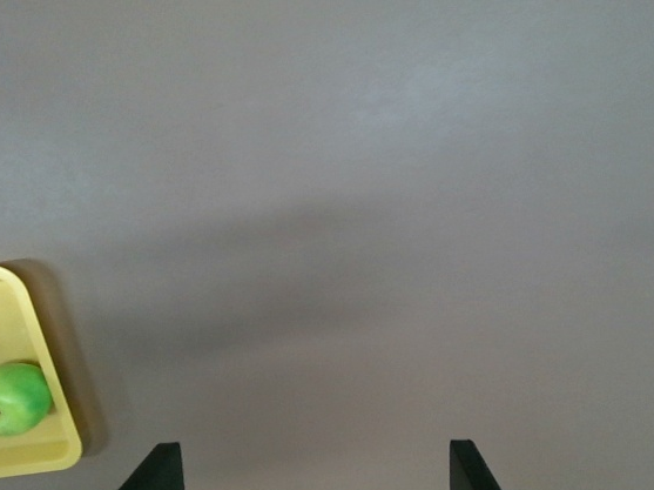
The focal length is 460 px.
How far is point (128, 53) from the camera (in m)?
0.451
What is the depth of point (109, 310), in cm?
53.1
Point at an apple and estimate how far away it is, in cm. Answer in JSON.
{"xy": [8, 398], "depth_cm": 49.1}
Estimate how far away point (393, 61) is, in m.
0.446
